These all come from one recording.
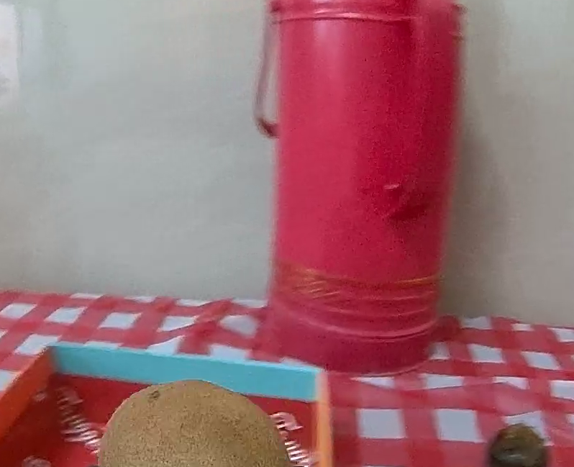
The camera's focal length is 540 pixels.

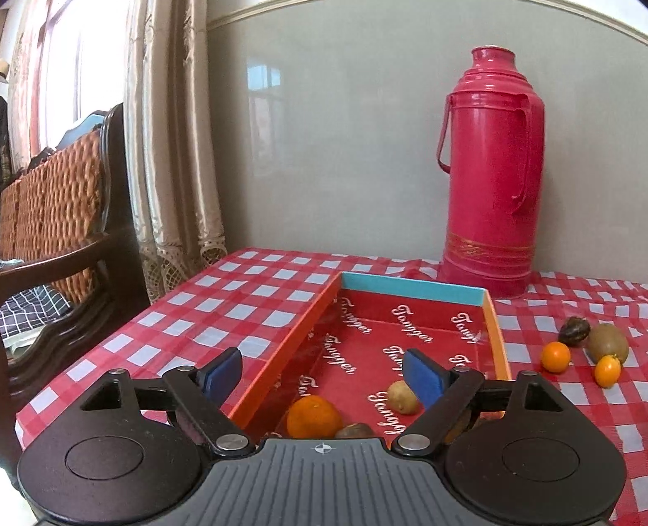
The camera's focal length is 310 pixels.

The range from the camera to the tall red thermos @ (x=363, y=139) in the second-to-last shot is 35.9 cm.
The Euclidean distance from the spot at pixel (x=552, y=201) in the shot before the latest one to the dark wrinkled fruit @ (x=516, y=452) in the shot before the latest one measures 31.5 cm.
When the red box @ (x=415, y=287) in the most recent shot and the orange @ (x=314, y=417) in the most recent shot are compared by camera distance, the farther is the red box.
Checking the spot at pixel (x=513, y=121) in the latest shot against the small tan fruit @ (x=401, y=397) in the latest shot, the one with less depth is the small tan fruit @ (x=401, y=397) in the latest shot.
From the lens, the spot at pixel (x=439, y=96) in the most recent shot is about 45.8 cm away.
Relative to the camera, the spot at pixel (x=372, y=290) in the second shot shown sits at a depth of 34.3 cm.
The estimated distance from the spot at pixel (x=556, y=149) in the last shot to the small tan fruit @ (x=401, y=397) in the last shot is 51.0 cm.
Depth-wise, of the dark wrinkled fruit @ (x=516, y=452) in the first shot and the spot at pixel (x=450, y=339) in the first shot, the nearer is the dark wrinkled fruit @ (x=516, y=452) in the first shot.
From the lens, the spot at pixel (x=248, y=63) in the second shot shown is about 54.5 cm away.
